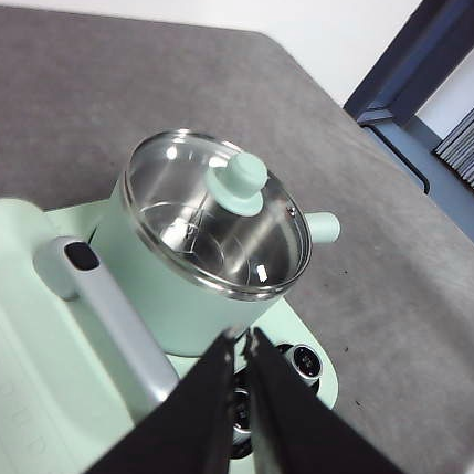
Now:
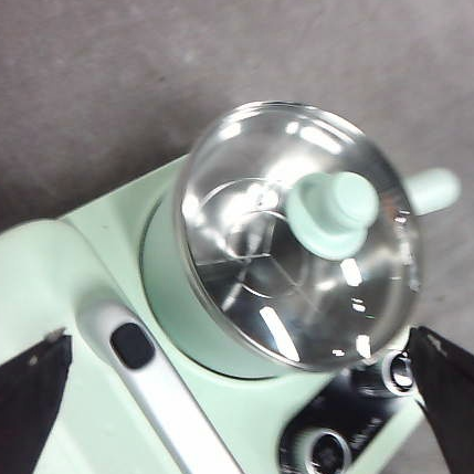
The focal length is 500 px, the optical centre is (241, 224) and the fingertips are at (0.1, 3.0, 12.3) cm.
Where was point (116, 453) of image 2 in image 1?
[57, 356]
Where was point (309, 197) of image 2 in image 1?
[222, 174]
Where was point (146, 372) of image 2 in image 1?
[92, 275]
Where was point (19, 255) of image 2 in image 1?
out of view
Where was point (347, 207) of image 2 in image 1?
[246, 167]
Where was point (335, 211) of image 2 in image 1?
[238, 172]
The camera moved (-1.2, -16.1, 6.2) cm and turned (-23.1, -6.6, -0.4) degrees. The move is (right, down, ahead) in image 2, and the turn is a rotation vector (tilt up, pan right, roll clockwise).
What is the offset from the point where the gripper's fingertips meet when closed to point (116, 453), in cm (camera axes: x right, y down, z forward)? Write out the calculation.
Match in image 1: (57, 356)
Lens distortion: small
With the camera's turn undone = (57, 356) rotated by (23.1, 6.6, 0.4) degrees = (124, 149)
Parallax in y = 149 - 453 = -304 px
Pixels from centre = 149 - 224 = -75 px
Depth = (focal length * move down - pixels from centre * move ahead) / parallax = (500 * (-16.1) - (-75) * 6.2) / (-304) = (-8050 - (-465)) / (-304) = -7585 / (-304) = 25.0 cm
Right of the camera = (x - centre x) * depth / focal length = (116 - 241) * 25.0 / 500 = -6.2 cm
Down from the camera = (y - centre y) * depth / focal length = (453 - 224) * 25.0 / 500 = 11.4 cm
Offset = (right, down, depth) - fingertips = (-6.2, 11.4, 25.0) - (0.1, 3.0, 12.3) = (-6.3, 8.4, 12.7) cm
Between the fingers? no
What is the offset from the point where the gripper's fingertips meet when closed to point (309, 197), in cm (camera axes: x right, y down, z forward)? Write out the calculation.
Match in image 1: (222, 174)
Lens distortion: small
With the camera's turn undone = (222, 174) rotated by (23.1, 6.6, 0.4) degrees = (283, -52)
Parallax in y = -52 - 197 = -249 px
Pixels from centre = -52 - 224 = -276 px
Depth = (focal length * move down - pixels from centre * move ahead) / parallax = (500 * (-16.1) - (-276) * 6.2) / (-249) = (-8050 - (-1711.2)) / (-249) = -6338.8 / (-249) = 25.5 cm
Right of the camera = (x - centre x) * depth / focal length = (309 - 241) * 25.5 / 500 = 3.5 cm
Down from the camera = (y - centre y) * depth / focal length = (197 - 224) * 25.5 / 500 = -1.4 cm
Offset = (right, down, depth) - fingertips = (3.5, -1.4, 25.5) - (0.1, 3.0, 12.3) = (3.4, -4.4, 13.2) cm
Between the fingers? no
